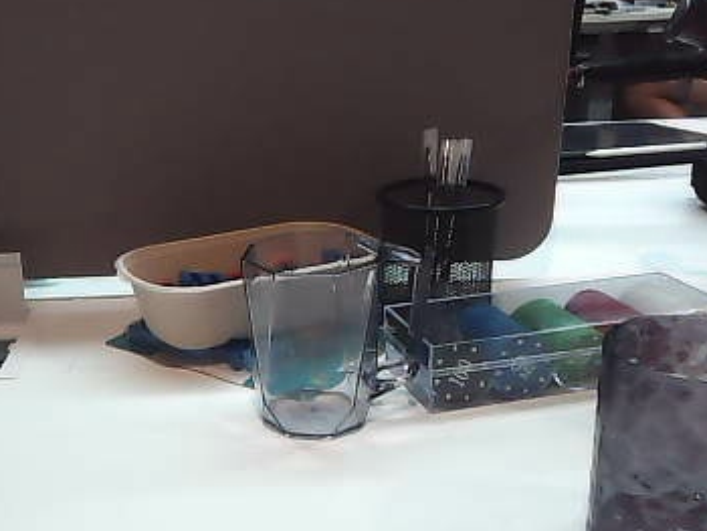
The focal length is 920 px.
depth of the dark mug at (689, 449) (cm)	38.1
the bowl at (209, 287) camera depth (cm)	57.7
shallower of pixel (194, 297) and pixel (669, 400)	pixel (669, 400)
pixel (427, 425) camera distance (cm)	53.7
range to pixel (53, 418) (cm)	53.4
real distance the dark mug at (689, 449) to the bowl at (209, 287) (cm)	30.4
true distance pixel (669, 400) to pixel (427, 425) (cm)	18.2
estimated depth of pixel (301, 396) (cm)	51.2
